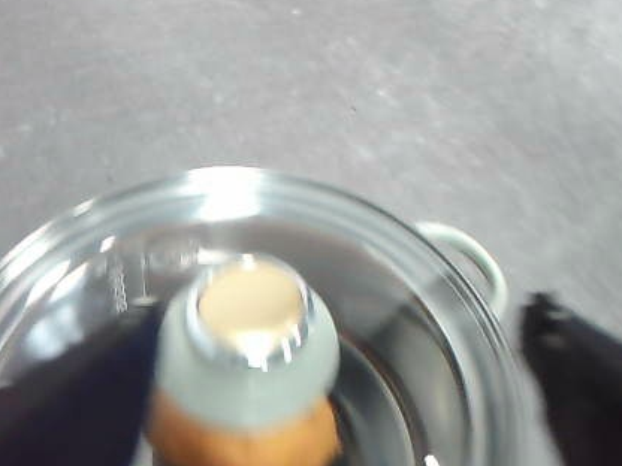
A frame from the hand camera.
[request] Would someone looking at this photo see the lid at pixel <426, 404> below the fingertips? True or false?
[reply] True
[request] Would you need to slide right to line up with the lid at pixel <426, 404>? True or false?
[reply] True
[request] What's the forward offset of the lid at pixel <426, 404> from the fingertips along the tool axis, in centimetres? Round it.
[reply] 18 cm
